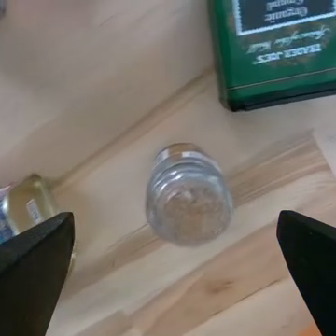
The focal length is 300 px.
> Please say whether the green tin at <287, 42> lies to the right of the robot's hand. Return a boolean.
true
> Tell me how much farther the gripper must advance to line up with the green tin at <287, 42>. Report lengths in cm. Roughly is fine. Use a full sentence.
The along-axis distance from the fingertips to the green tin at <287, 42> works out to 4 cm.
